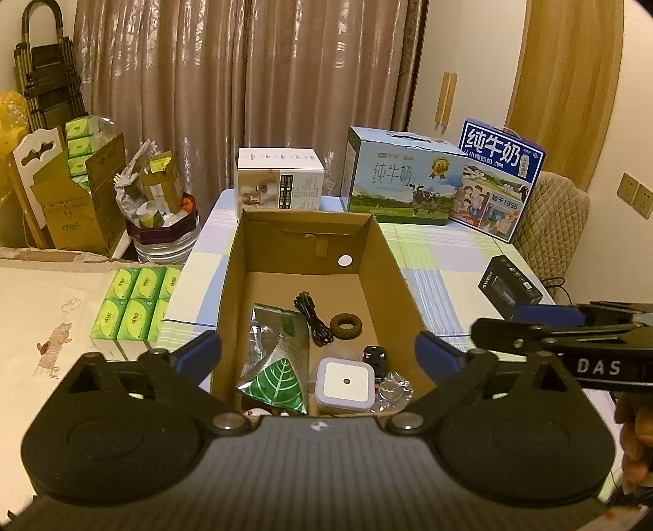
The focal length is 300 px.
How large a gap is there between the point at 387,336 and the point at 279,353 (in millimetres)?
153

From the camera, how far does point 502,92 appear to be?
664 millimetres

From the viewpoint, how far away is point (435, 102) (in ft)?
3.54

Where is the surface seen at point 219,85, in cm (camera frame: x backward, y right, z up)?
(-128.6, -49.6, 86.6)

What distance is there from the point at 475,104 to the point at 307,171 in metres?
0.66

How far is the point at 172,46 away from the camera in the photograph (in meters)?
1.12

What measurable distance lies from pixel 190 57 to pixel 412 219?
1322 mm

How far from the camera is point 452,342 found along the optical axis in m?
0.45

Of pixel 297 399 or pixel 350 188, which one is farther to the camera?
pixel 350 188

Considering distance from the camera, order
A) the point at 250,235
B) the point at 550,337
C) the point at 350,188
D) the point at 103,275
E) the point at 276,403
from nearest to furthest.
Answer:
the point at 550,337 → the point at 276,403 → the point at 250,235 → the point at 350,188 → the point at 103,275

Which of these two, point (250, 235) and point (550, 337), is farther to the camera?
point (250, 235)

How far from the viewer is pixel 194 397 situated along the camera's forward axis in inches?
2.63

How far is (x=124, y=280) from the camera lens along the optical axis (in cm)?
71.1

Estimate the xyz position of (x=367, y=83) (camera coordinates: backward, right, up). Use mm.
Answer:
(-1324, 243, 876)

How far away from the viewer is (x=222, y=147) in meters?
1.48

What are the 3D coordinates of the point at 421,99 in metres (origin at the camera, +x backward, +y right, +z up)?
(-1.228, 0.481, 0.749)

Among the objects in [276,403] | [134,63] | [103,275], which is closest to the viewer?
[276,403]

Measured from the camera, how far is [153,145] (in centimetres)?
138.8

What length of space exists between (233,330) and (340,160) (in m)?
1.35

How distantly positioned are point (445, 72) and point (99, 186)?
138.4 cm

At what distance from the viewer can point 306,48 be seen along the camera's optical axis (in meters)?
1.21

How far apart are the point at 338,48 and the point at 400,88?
14.39 inches

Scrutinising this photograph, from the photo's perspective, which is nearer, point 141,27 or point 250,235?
point 250,235
